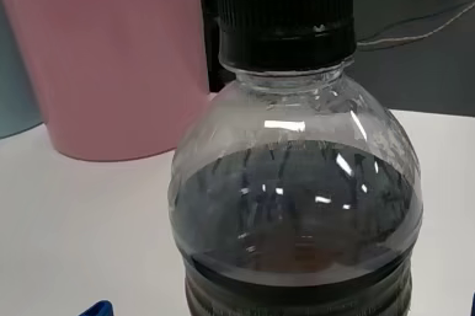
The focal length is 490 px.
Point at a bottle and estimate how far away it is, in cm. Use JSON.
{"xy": [297, 256], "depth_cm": 10.6}
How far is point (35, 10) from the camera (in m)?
0.340
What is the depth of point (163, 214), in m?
0.336
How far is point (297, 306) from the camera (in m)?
0.112
